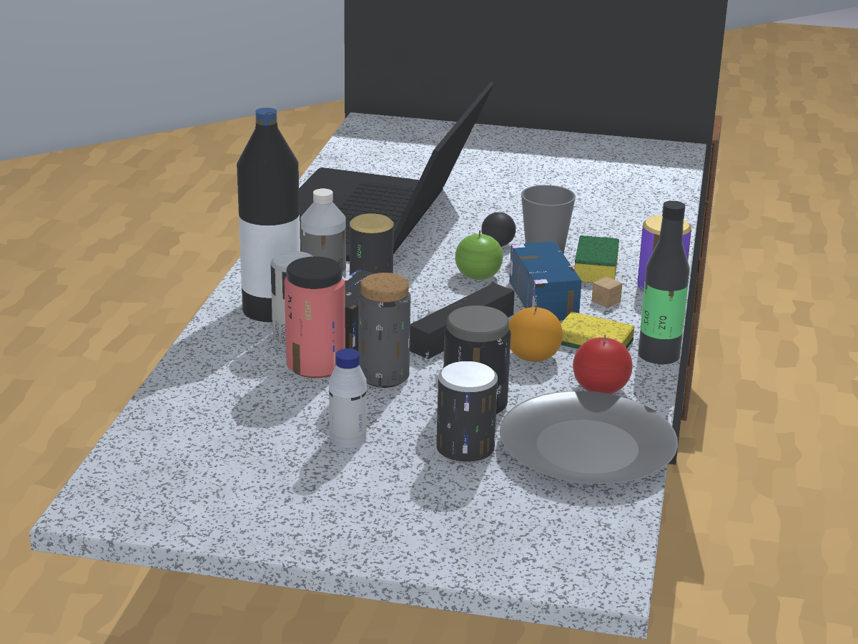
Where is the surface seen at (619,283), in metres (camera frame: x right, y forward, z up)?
(0.290, 2.303, 0.059)

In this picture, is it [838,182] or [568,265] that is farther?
[838,182]

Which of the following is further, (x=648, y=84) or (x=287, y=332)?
(x=648, y=84)

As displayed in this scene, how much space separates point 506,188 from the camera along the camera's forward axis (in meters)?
2.717

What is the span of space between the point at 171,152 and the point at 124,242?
0.706 metres

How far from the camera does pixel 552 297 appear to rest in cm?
223.5

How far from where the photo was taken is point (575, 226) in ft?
8.435

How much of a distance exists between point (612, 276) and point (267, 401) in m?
0.628

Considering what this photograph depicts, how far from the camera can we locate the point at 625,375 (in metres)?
2.029

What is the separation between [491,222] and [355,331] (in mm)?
425

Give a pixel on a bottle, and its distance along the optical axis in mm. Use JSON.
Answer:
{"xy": [665, 291], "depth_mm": 2090}

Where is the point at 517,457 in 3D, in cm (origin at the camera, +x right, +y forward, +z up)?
(10.9, 187.6, -16.8)

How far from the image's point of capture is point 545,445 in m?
1.934

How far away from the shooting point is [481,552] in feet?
5.681

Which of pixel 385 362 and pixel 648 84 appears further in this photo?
pixel 648 84

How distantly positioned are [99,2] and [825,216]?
2.332m

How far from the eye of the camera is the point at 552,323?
210.8 cm

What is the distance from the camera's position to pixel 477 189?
8.894ft
